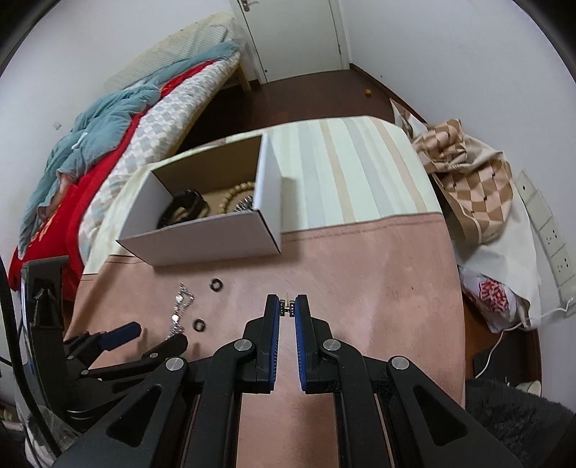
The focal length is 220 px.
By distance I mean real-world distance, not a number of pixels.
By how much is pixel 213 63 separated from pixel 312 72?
1134 millimetres

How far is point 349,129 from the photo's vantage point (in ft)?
0.992

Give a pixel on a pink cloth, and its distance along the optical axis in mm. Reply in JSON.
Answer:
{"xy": [360, 280], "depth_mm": 190}

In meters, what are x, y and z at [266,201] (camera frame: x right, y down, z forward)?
(-0.017, -0.037, 0.188)

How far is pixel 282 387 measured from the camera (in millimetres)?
156

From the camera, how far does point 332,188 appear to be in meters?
0.253

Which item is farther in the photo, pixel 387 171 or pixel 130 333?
pixel 387 171

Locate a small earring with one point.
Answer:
(287,309)

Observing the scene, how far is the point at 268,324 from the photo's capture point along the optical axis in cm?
9.2

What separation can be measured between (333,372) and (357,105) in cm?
154.1

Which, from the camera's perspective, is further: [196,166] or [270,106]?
[270,106]

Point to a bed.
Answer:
(108, 118)

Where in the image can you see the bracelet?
[178,311]

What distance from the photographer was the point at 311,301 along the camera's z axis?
0.190 m

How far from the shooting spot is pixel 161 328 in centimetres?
20.7

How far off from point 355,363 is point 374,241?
0.158 meters

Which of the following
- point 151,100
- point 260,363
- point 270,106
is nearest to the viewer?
point 260,363

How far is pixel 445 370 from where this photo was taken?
12.8cm

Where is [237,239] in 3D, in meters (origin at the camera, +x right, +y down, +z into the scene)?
(-0.045, -0.005, 0.198)

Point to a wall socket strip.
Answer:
(547,230)

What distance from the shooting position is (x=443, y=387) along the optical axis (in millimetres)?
120

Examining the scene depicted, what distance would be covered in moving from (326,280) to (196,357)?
5.79 inches

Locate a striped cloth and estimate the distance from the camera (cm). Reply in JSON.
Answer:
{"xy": [352, 169], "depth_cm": 26.1}
